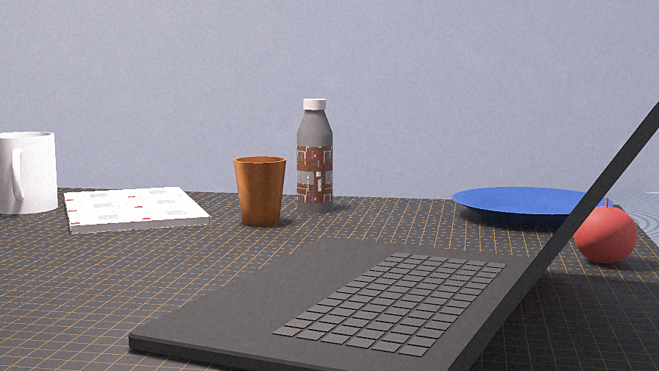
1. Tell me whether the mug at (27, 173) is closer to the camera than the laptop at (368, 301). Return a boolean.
false
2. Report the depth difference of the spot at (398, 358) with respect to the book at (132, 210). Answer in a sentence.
My estimate is -20.4 in.
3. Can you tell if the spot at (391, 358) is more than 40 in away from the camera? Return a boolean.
false
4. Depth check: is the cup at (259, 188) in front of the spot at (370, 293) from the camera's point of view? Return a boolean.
false
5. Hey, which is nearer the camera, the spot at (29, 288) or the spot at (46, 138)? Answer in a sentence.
The spot at (29, 288) sits closer.
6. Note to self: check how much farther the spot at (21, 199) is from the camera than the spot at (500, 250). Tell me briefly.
by 7.1 in
